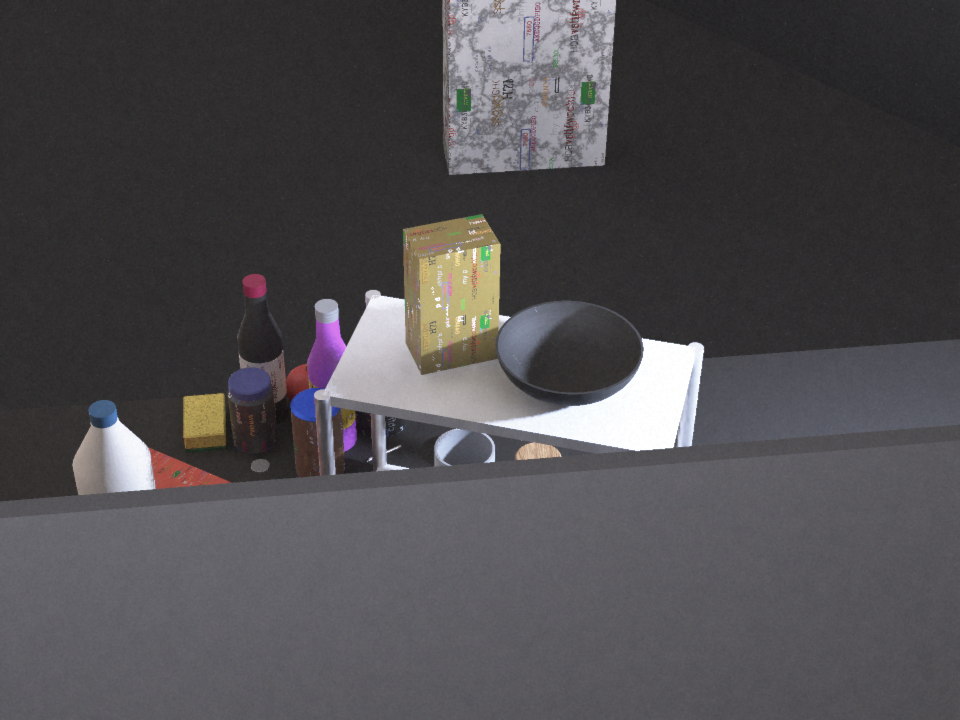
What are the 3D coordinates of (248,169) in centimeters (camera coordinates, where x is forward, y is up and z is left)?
(406.4, 47.8, 58.1)

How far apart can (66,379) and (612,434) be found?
75.86 inches

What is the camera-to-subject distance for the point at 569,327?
1911 mm

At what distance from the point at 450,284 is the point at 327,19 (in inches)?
119.48

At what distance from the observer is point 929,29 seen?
13.414 feet

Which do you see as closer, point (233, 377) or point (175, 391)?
point (233, 377)

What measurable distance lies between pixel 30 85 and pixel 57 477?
2466 mm

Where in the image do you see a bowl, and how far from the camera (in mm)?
[569,352], 1903 mm

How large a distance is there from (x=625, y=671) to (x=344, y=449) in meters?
0.755

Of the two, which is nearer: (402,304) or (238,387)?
(402,304)

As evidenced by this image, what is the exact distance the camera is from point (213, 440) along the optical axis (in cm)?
219.9

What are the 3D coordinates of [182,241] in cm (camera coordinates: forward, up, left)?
(382.3, 28.0, 70.2)

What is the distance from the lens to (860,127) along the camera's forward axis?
13.937ft

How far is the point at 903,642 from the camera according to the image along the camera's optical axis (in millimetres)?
1579

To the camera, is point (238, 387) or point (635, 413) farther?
point (238, 387)

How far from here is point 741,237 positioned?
385.8 centimetres

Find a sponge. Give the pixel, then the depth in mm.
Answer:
[205,423], 2210 mm

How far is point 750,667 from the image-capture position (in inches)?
61.93

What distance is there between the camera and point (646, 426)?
5.943 ft
